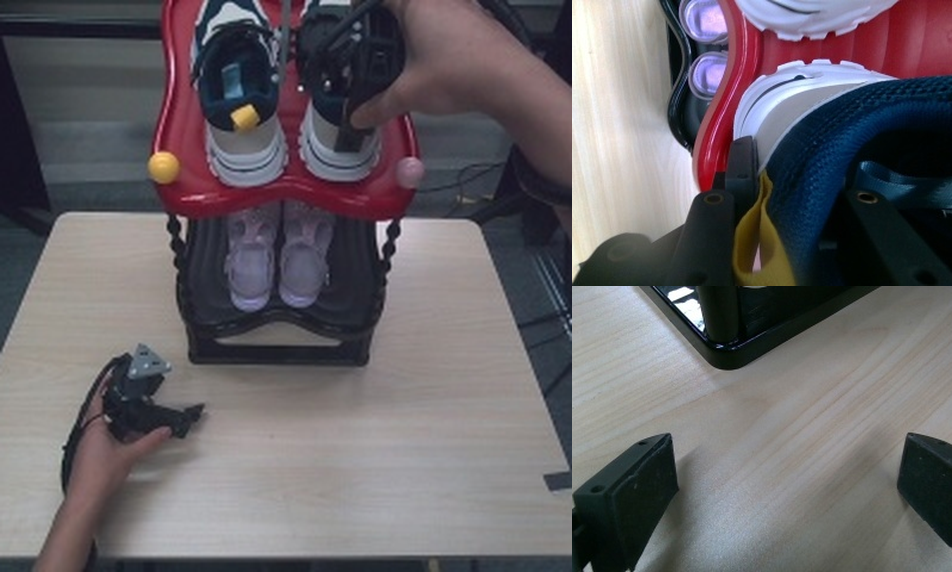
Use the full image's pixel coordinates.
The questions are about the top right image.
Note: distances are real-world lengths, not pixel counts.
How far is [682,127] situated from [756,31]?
245 mm

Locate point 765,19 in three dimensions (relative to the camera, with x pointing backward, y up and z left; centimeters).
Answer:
(-14.5, 6.9, -0.2)

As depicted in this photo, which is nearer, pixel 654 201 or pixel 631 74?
pixel 631 74

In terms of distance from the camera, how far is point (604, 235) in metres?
0.45

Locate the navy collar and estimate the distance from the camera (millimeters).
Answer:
(881, 119), 79 millimeters

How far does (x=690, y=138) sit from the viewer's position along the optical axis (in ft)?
1.22

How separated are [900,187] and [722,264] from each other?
0.227 ft

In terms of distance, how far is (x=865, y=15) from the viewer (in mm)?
141

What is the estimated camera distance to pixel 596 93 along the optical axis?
1.294 feet

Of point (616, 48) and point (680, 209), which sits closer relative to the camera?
point (616, 48)

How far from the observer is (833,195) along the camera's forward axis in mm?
75

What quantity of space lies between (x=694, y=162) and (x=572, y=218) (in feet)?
1.30

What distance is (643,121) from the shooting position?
43.3 centimetres

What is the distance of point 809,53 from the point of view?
0.15m

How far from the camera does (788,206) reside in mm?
74

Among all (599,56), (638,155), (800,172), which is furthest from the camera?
(638,155)

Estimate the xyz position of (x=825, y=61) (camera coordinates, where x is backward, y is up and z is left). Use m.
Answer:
(-0.152, 0.047, -0.037)

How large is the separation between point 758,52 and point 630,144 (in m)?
0.36
